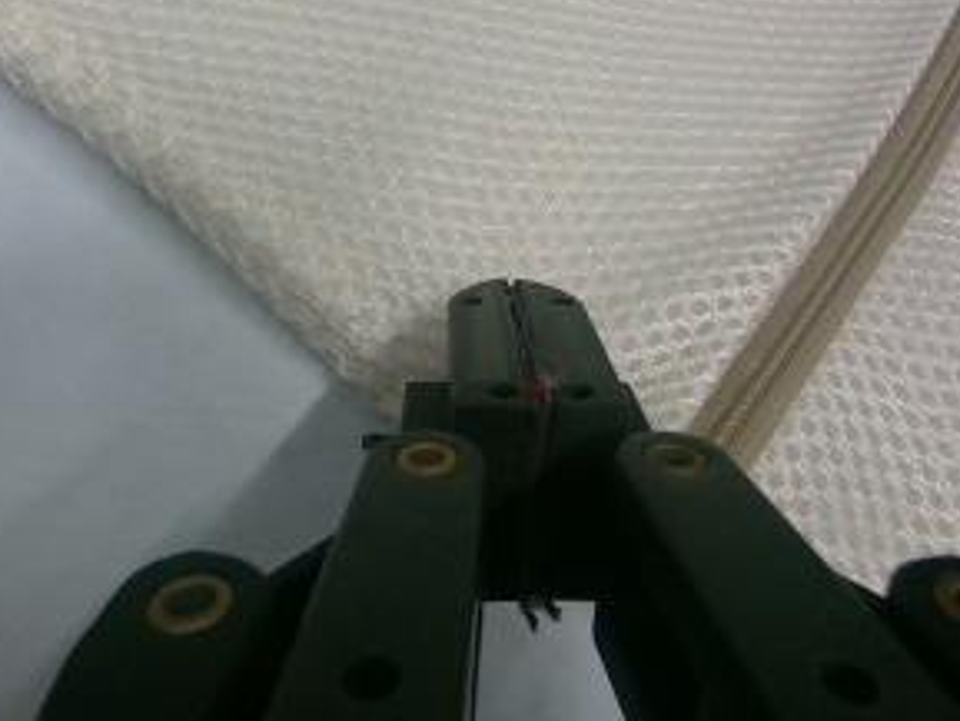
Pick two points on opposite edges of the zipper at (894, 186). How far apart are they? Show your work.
True span ≈ 1.2 cm
Opposite edges: (866, 169), (916, 201)
Span in pixels = √((916 - 866)² + (201 - 169)²) = 59 px
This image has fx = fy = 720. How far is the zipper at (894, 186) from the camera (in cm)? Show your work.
Depth = focal length · true span / span in pixels = 720 · 1.2 / 59 = 14.6 cm
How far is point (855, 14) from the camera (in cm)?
16.0
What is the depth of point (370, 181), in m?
0.118
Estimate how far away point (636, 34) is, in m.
0.143
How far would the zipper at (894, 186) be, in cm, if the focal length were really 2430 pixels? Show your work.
Depth = focal length · true span / span in pixels = 2430 · 1.2 / 59 = 49.4 cm
